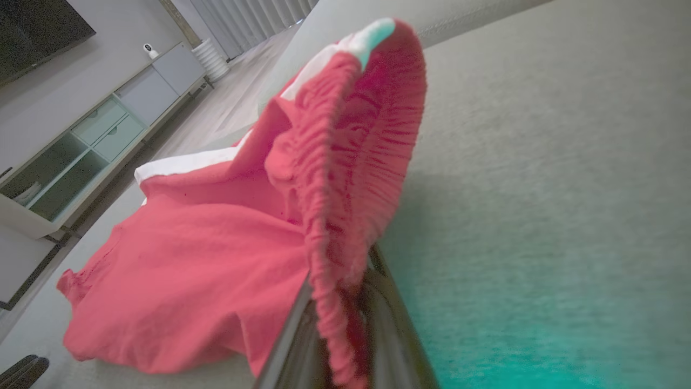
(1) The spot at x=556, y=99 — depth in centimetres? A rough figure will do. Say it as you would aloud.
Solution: twelve centimetres
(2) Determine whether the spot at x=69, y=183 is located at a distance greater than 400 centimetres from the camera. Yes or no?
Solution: no
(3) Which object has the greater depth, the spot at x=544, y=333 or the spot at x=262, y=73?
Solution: the spot at x=262, y=73
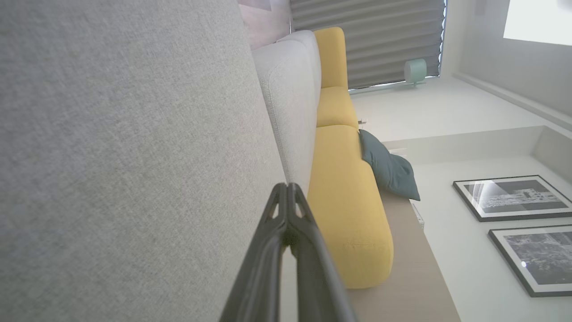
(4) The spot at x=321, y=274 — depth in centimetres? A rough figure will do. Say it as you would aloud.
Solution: six centimetres
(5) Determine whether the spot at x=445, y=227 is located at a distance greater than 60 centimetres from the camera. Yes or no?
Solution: yes
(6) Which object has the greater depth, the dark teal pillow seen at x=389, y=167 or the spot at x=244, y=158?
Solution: the dark teal pillow seen at x=389, y=167
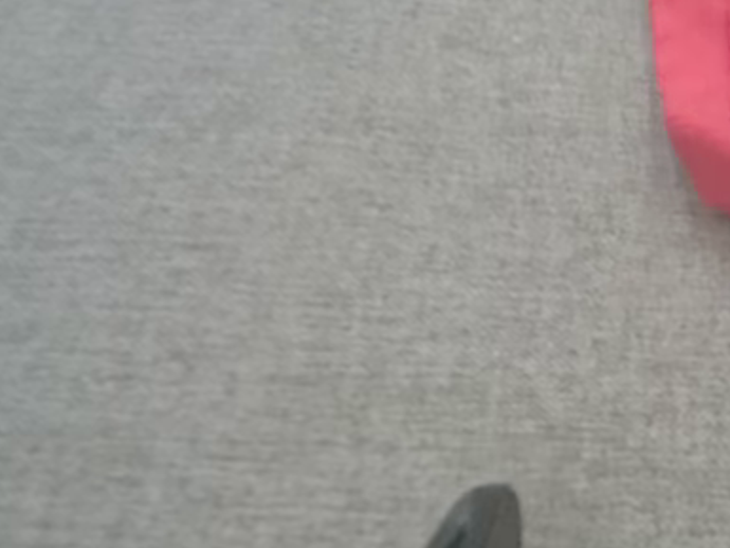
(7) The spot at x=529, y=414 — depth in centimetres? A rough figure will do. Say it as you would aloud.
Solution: twelve centimetres
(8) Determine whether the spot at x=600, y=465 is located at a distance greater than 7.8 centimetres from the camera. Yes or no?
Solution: yes
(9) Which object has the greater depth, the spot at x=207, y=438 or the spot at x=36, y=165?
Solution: the spot at x=36, y=165
